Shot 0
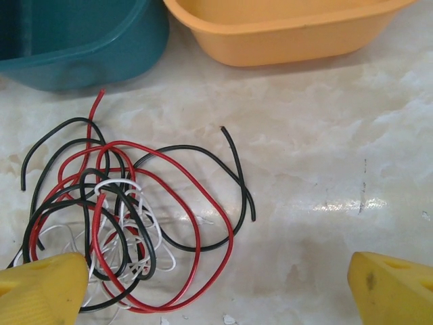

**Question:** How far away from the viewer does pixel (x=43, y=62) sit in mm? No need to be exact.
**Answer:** 163 millimetres.

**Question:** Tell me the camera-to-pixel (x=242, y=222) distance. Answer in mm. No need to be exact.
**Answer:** 193 millimetres.

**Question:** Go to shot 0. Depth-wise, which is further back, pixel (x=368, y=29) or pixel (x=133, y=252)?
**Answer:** Pixel (x=133, y=252).

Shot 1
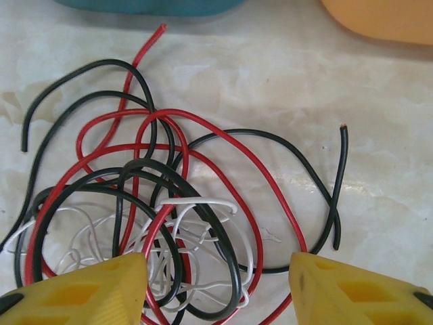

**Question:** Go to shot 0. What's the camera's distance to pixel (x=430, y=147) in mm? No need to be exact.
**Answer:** 180 millimetres.

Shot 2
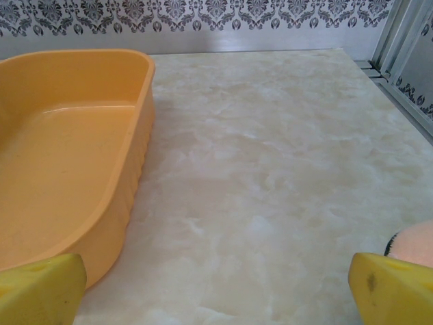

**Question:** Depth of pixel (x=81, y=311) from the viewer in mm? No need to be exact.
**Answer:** 163 millimetres.

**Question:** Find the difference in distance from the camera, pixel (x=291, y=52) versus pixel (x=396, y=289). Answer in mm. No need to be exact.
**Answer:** 362 millimetres.

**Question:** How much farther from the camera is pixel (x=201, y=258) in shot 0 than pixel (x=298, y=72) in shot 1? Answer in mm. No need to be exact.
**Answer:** 46 millimetres.

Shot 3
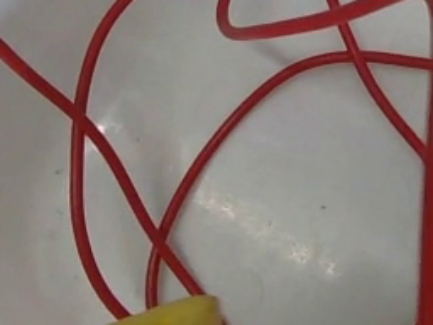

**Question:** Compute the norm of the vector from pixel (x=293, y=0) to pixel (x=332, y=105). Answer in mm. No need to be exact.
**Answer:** 34 millimetres.

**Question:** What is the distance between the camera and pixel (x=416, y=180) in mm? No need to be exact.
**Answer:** 177 millimetres.

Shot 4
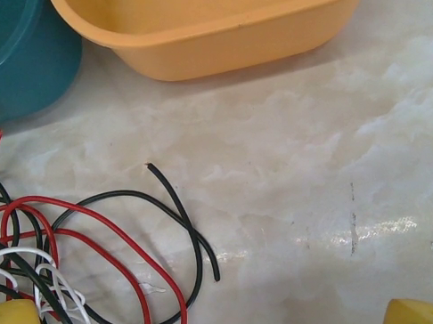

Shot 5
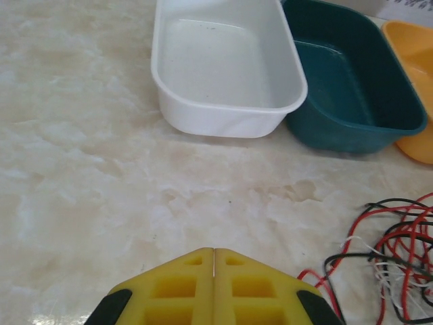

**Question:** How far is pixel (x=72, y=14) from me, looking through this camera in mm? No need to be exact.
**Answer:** 362 millimetres.

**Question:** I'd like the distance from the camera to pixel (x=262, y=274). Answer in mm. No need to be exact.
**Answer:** 72 millimetres.

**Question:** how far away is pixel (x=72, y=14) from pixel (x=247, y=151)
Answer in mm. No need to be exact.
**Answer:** 307 millimetres.

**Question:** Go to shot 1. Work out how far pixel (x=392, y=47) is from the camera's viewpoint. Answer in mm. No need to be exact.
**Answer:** 145 millimetres.

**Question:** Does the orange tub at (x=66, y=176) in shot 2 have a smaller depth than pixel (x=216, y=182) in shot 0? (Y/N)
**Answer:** N.

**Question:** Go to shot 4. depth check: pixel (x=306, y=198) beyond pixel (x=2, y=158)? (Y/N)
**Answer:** N.

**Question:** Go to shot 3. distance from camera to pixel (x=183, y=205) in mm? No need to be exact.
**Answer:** 196 millimetres.

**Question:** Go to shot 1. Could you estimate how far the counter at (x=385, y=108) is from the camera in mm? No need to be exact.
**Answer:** 146 millimetres.

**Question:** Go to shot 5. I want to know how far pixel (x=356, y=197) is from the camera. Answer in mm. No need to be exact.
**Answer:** 310 millimetres.

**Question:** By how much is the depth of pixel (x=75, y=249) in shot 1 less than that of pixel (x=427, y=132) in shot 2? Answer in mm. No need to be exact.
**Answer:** 154 millimetres.

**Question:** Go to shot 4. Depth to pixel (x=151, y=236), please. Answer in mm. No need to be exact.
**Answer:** 197 millimetres.

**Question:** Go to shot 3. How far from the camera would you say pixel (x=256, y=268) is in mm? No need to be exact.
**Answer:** 188 millimetres.

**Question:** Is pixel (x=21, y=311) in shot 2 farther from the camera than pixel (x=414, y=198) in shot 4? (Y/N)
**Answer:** N.

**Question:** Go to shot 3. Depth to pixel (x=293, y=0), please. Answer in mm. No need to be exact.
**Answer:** 194 millimetres.

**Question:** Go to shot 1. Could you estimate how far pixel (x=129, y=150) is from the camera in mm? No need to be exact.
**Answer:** 158 millimetres.

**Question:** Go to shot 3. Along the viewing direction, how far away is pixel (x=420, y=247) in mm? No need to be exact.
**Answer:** 174 millimetres.

